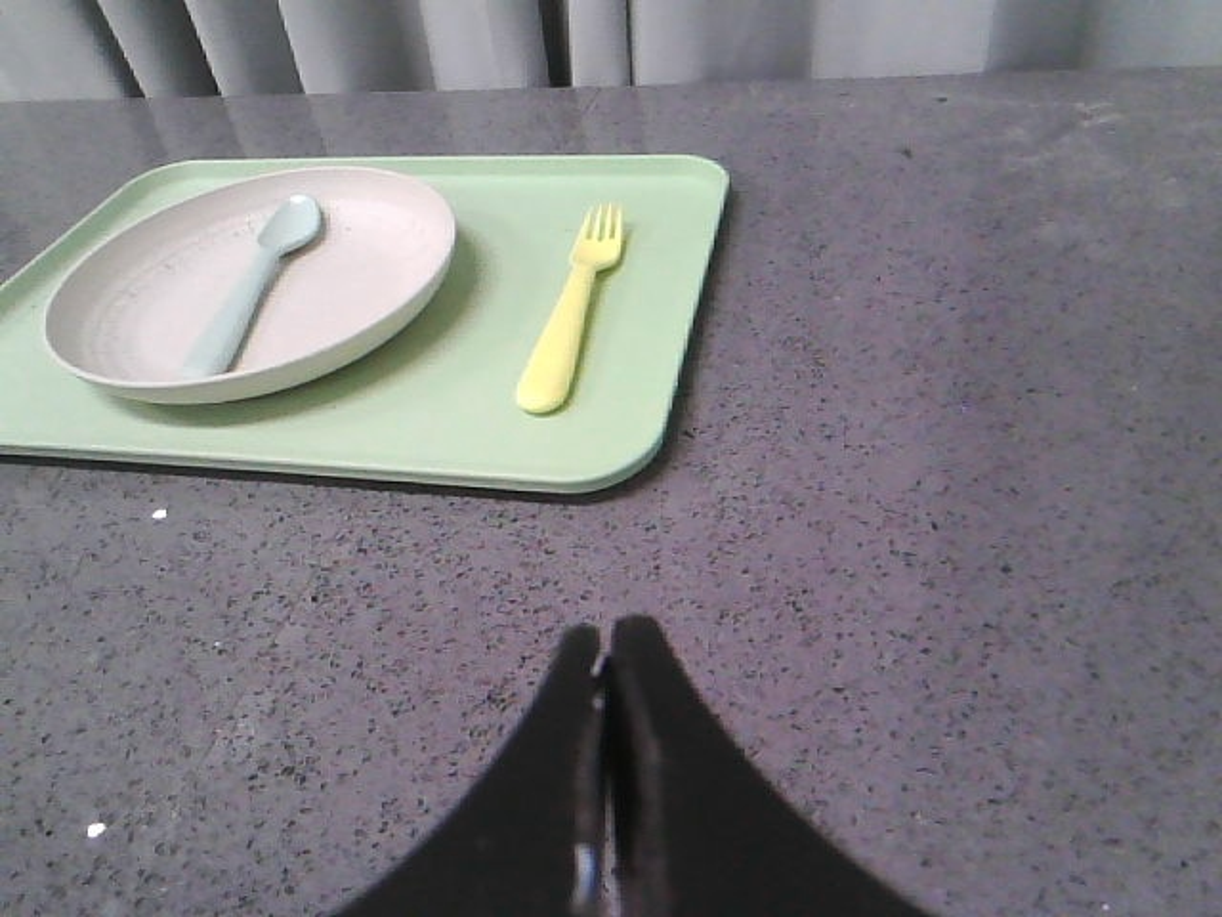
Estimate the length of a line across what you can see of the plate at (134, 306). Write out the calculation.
Physical span ≈ 19.3 cm
Edge pixels: (51, 350), (456, 226)
Apparent span = √((456 - 51)² + (350 - 226)²) = 424 px
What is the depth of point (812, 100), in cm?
60.3
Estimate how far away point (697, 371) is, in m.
0.40
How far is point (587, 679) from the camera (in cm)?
9.7
